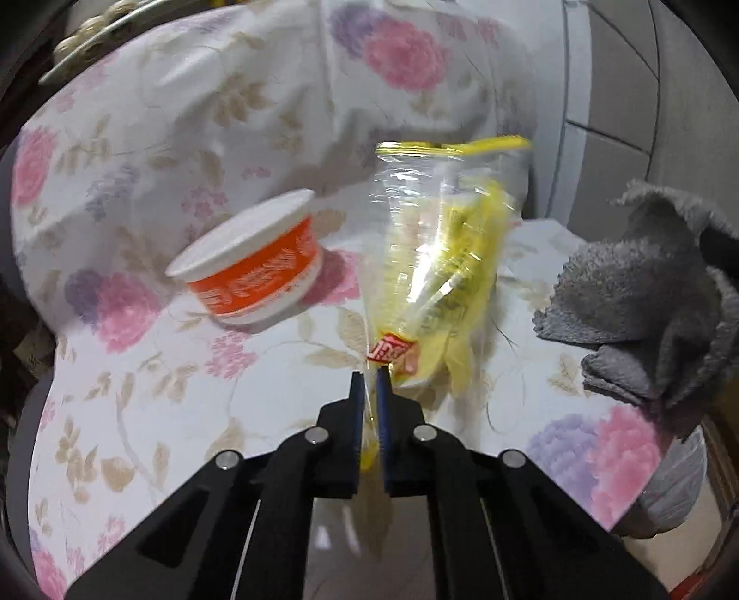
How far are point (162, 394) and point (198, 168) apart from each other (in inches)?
8.58

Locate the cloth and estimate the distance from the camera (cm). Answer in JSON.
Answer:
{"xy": [139, 406], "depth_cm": 17.3}

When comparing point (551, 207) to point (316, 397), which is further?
point (551, 207)

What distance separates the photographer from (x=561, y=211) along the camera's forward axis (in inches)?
17.76

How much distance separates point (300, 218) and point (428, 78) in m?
0.248

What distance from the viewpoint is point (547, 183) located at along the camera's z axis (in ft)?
1.502

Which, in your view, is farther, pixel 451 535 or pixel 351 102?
pixel 351 102

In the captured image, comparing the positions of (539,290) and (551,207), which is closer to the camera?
(539,290)

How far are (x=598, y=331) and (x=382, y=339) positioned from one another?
186 mm

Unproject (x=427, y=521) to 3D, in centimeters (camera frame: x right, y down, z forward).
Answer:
(3.0, 10.8, 11.6)

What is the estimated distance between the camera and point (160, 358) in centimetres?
21.4

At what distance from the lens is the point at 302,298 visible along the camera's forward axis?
25.2 cm

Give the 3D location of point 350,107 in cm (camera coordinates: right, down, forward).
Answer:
(-2.0, -22.0, 25.0)

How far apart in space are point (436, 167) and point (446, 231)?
0.059 metres

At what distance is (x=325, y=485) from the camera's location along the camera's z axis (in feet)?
0.208

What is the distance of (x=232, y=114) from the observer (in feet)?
0.683

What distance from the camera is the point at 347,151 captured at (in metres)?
0.279

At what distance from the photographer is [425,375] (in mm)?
122

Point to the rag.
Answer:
(647, 305)
